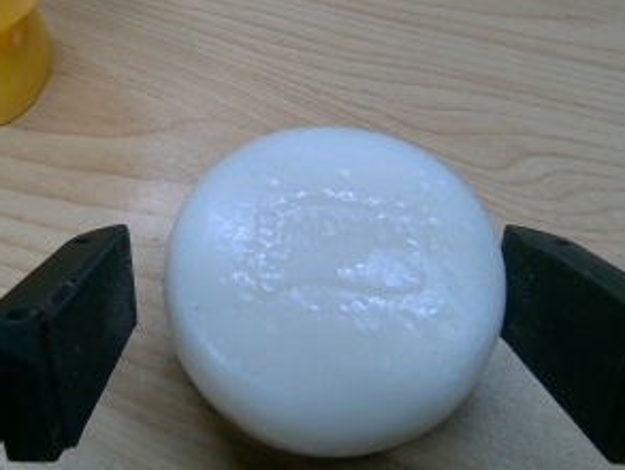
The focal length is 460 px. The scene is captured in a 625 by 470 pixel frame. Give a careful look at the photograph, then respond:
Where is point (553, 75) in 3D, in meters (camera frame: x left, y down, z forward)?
(-0.080, -0.053, 0.162)

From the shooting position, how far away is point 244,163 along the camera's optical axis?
8.7cm

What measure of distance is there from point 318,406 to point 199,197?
1.61 inches

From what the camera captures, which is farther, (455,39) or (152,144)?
(455,39)

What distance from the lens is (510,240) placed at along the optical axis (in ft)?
0.30

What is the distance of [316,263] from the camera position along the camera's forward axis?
0.07m

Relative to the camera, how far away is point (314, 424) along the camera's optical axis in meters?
0.08

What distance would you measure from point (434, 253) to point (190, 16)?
5.33 inches

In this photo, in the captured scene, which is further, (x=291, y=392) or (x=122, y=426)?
(x=122, y=426)

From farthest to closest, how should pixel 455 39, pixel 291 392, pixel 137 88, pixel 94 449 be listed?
pixel 455 39 > pixel 137 88 > pixel 94 449 > pixel 291 392

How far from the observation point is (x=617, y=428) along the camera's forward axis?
0.07m

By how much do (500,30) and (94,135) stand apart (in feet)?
0.47

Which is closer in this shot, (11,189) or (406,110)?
(11,189)

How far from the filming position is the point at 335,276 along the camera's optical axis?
0.240 feet

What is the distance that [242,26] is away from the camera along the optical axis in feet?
0.54

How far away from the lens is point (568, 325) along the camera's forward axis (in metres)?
0.08

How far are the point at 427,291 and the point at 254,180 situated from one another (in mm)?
34

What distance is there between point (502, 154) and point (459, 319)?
0.261ft

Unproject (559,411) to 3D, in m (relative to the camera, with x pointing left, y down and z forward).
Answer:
(-0.057, 0.041, 0.111)

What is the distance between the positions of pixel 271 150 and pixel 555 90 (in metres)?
0.11

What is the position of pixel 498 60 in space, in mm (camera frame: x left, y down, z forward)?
(-63, -59, 163)

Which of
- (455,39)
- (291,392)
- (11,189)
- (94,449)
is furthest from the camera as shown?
(455,39)

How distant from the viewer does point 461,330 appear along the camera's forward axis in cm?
8.2
